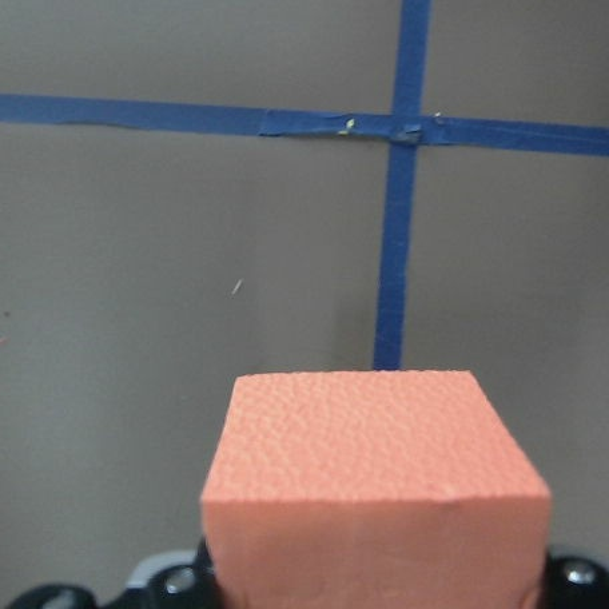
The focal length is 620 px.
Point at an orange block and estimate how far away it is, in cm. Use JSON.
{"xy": [365, 489], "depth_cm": 10.7}
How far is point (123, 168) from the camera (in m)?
0.218
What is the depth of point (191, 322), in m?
0.221
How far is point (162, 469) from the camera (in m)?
0.225
